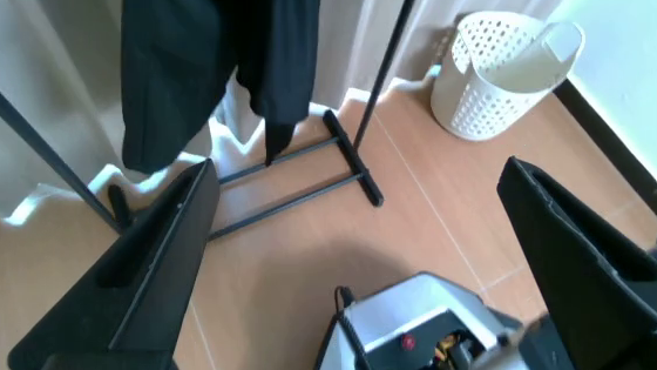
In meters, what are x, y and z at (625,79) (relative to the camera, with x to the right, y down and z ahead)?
(1.067, -0.379, 1.347)

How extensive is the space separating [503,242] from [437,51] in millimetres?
713

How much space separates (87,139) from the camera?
3.358 feet

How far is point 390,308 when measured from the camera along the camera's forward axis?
88.7 cm

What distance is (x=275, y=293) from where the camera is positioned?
3.714ft

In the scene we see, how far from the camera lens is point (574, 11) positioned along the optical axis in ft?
4.65

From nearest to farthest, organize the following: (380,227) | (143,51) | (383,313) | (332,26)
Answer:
(143,51)
(383,313)
(332,26)
(380,227)

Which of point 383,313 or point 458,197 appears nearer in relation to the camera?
point 383,313

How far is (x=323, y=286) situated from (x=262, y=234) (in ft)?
0.82

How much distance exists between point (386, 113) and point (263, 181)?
545 mm

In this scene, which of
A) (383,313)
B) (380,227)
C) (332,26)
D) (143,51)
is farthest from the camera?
(380,227)

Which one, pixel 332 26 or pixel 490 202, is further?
pixel 490 202

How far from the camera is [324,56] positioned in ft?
3.81

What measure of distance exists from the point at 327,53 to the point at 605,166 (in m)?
1.20

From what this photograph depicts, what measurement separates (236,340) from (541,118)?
142.3 cm

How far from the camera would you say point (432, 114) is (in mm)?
1493

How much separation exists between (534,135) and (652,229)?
1.767ft

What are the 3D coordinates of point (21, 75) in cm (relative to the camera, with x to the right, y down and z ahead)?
(-58.3, -20.8, 73.0)

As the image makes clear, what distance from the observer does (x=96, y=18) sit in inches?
28.26

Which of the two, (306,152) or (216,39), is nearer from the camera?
(216,39)

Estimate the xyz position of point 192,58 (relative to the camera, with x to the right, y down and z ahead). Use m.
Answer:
(-0.142, -0.133, 0.402)

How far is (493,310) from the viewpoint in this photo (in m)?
0.95

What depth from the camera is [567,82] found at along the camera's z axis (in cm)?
154.2
